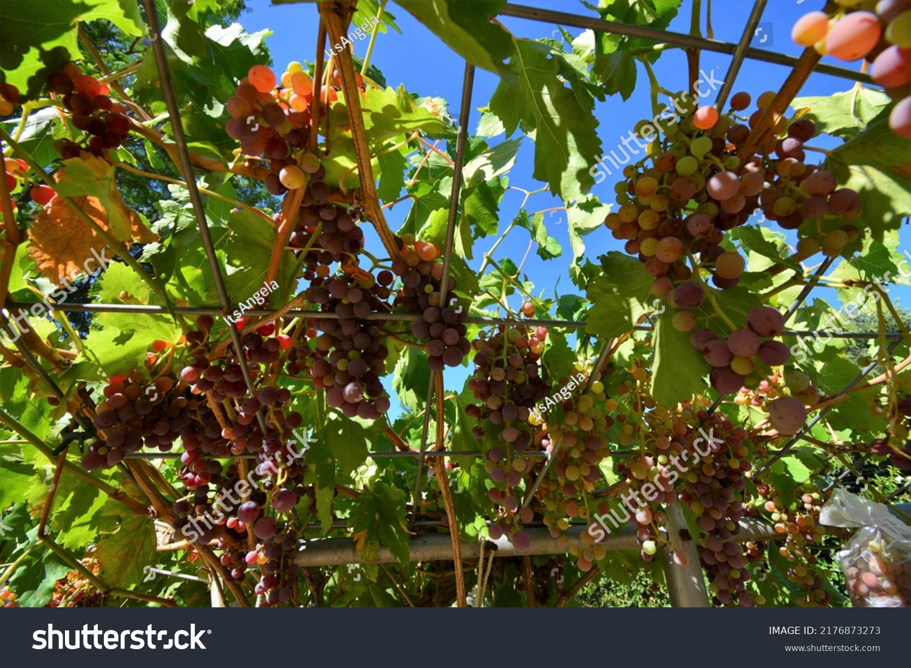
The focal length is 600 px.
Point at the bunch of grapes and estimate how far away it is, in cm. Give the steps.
Position in the image: (508, 416)
Edges: (504, 325), (518, 549)
Size in pixels = √((518 - 504)² + (549 - 325)²) = 224 px
Actual size ≈ 29.1 cm
Distance from the camera = focal length · actual size / size in pixels = 600 · 29.1 / 224 = 77.9 cm
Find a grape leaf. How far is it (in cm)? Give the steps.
Position in the image: (550, 118)
Edges: (521, 39), (581, 194)
Size in pixels = √((581 - 521)² + (194 - 39)²) = 166 px
Actual size ≈ 14.7 cm
Distance from the camera = focal length · actual size / size in pixels = 600 · 14.7 / 166 = 53.1 cm
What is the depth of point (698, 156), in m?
0.464
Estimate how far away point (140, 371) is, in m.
0.680
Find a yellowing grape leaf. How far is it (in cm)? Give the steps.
Position in the image: (72, 231)
Edges: (45, 276), (113, 167)
Size in pixels = √((113 - 45)² + (276 - 167)²) = 128 px
Actual size ≈ 11.8 cm
Distance from the camera = focal length · actual size / size in pixels = 600 · 11.8 / 128 = 55.3 cm
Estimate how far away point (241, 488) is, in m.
0.809
